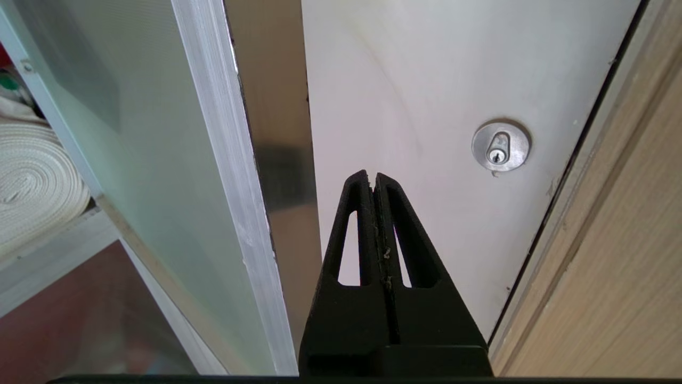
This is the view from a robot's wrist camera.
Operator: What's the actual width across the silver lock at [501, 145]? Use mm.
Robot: Roughly 46 mm
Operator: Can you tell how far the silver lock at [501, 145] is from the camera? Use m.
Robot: Roughly 0.291 m
